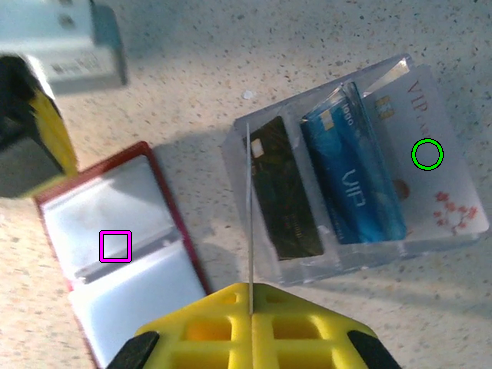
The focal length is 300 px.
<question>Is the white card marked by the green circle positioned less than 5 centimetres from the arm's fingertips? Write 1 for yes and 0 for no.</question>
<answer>0</answer>
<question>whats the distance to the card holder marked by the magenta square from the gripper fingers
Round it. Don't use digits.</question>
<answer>Sixteen centimetres</answer>
